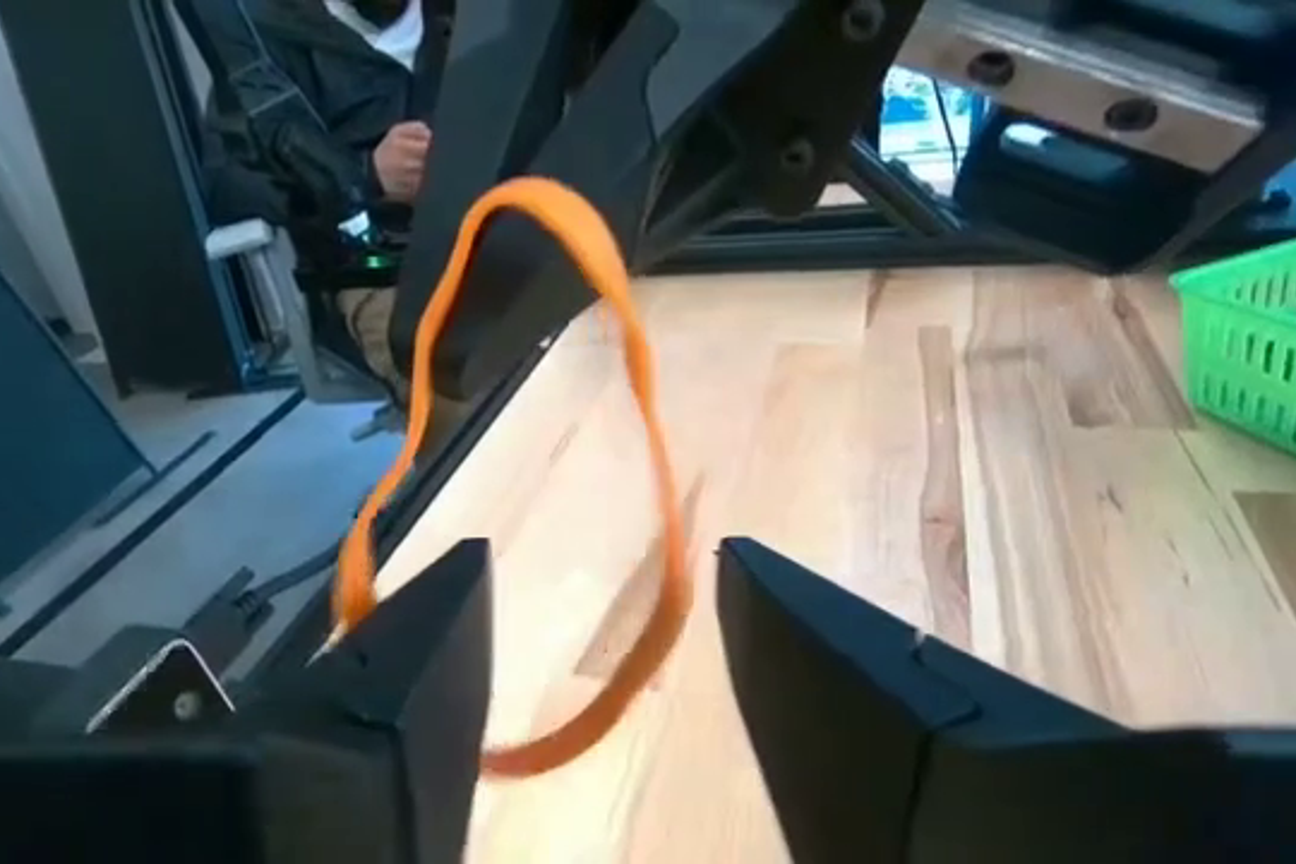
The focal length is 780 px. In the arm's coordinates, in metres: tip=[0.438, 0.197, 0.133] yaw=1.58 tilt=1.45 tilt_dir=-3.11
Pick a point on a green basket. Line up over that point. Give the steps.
Green basket: at (1220, 320)
Going straight down, the gripper lands at: (619, 564)
Error right in the image ≈ 0.239 m
Error up in the image ≈ 0.197 m
Image right, in the arm's axes = (cos(yaw), sin(yaw)) = (cos(1.58), sin(1.58)) = (-0.009, 1.000)
Image up, in the arm's axes = (-sin(yaw), cos(yaw)) = (-1.000, -0.009)
Move = error right × image right + error up × image up = 0.239 × (-0.009, 1.000) + 0.197 × (-1.000, -0.009) = (-0.199, 0.237) m
New position = tip + move = (0.438, 0.197) + (-0.199, 0.237) = (0.239, 0.434) m
Distance to move = √((-0.199)² + 0.237²) = 0.309 m
Lined up to begin with (within 0.02 m)? 0.309 ≥ 0.02, so no
